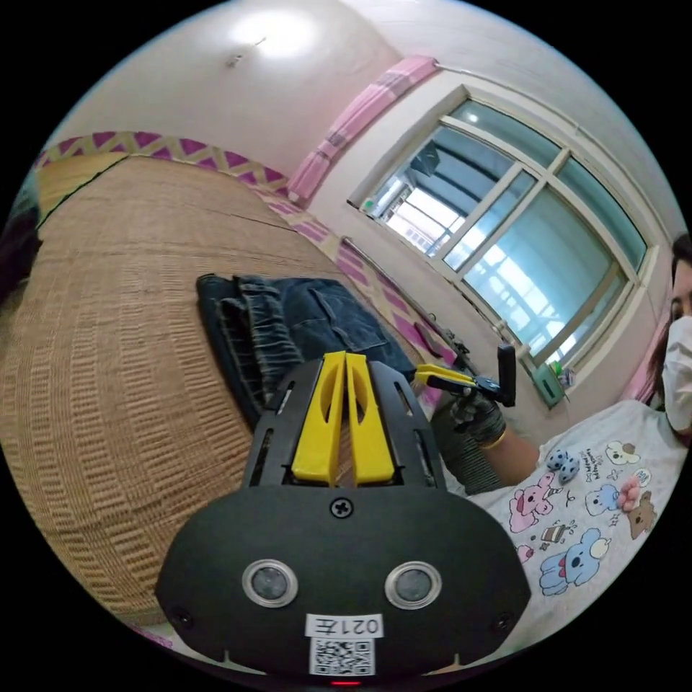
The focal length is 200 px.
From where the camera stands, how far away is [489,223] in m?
1.22

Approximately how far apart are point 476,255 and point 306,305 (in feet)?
5.21

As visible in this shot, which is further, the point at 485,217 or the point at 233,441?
the point at 485,217

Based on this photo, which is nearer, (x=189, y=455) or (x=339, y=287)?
(x=189, y=455)

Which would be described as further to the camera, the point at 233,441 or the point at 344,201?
the point at 344,201

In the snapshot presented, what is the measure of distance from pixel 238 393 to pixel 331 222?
6.580 feet

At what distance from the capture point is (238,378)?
10.29 inches

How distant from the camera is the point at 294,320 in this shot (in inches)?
14.93

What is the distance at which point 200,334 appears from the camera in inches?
11.45

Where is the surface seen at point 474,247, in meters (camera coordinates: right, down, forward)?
(1.014, -0.850, 1.335)

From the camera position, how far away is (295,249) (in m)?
0.78

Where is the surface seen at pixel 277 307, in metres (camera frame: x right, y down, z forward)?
(-0.133, -0.083, 0.357)

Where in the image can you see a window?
[505, 238]

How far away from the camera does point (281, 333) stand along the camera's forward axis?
0.33 metres

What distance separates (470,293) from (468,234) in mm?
519

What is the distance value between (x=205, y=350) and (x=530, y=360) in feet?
6.22

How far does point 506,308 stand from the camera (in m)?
1.32

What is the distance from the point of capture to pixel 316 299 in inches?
18.44
